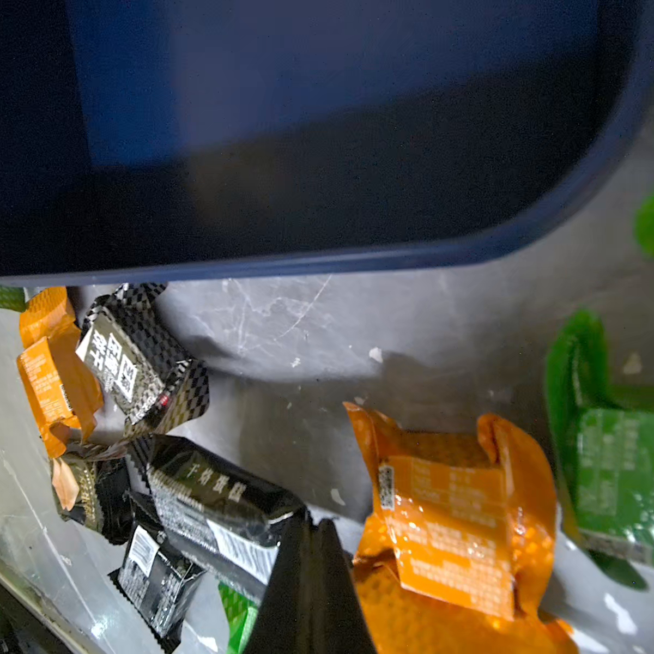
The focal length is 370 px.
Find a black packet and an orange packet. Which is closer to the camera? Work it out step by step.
Black packet: pixel (224, 514), depth ≈ 11.6 cm
Orange packet: pixel (65, 396), depth ≈ 19.1 cm
Compare the depths: 11.6 < 19.1
Closer: black packet
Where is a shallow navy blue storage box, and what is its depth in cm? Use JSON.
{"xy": [159, 139], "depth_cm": 14.6}
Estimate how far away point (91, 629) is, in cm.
26.9
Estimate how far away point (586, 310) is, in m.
0.09
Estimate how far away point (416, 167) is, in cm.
10.2
